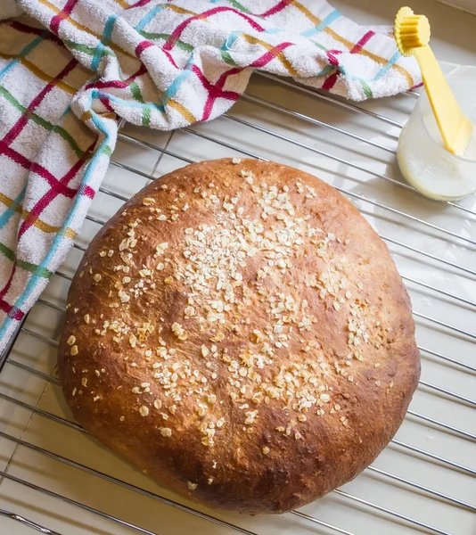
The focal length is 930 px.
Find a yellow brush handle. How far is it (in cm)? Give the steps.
Position in the image: (439, 96)
Endpoints: (422, 46), (455, 152)
Span in the image = sqrt((455 - 422)^2 + (152 - 46)^2) = 111 px
Actual span ≈ 8.1 cm
Depth = focal length * actual span / span in the image = 930 * 8.1 / 111 = 67.9 cm
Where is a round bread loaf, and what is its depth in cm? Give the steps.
Position in the image: (241, 335)
Endpoints: (91, 244), (393, 434)
Span in the image = sqrt((393 - 91)^2 + (434 - 244)^2) = 357 px
Actual span ≈ 23.9 cm
Depth = focal length * actual span / span in the image = 930 * 23.9 / 357 = 62.3 cm
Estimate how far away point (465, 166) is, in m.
0.68
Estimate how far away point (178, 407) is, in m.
0.61
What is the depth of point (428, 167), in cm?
70.1
